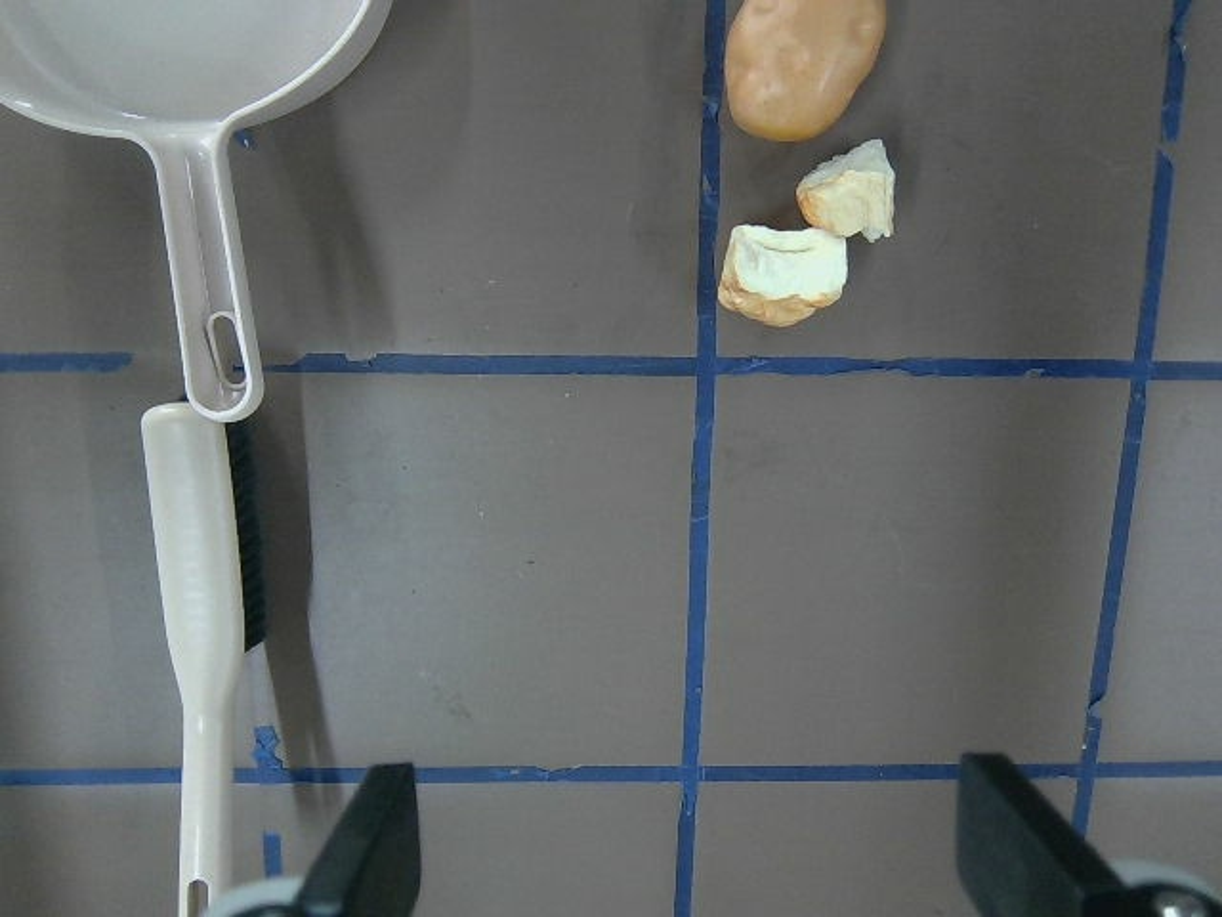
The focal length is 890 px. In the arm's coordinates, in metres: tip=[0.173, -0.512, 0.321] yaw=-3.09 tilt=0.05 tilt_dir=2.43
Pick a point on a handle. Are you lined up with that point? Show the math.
Handle: pixel (193, 163)
Where the gripper would land: (620, 485)
Error right in the image ≈ -0.179 m
Error up in the image ≈ 0.157 m
Image right, in the arm's axes = (cos(yaw), sin(yaw)) = (cos(-3.09), sin(-3.09)) = (-0.999, -0.052)
Image up, in the arm's axes = (-sin(yaw), cos(yaw)) = (0.052, -0.999)
Move = error right · image right + error up · image up = -0.179 · (-0.999, -0.052) + 0.157 · (0.052, -0.999) = (0.187, -0.148) m
Target = tip + move = (0.173, -0.512) + (0.187, -0.148) = (0.360, -0.660) m
Distance to move = √(0.187² + (-0.148)²) = 0.238 m
Lined up (within 0.02 m)? 0.238 ≥ 0.02, so no
